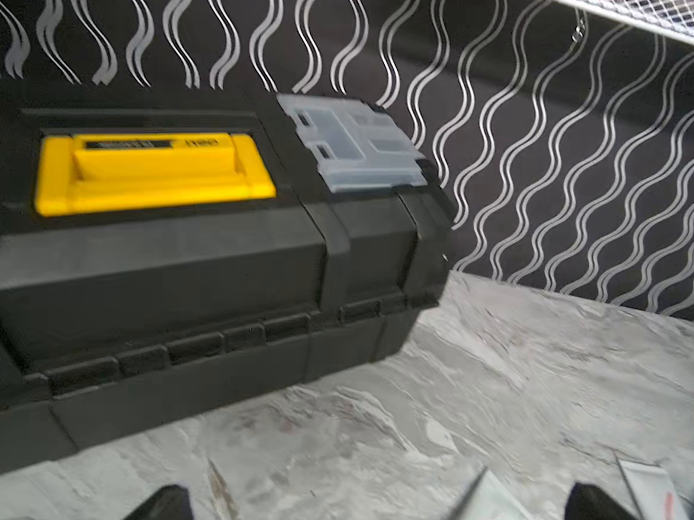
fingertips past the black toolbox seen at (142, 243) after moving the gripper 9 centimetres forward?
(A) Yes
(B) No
B

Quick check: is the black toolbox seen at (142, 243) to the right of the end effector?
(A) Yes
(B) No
B

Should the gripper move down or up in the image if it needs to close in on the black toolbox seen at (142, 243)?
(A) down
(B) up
B

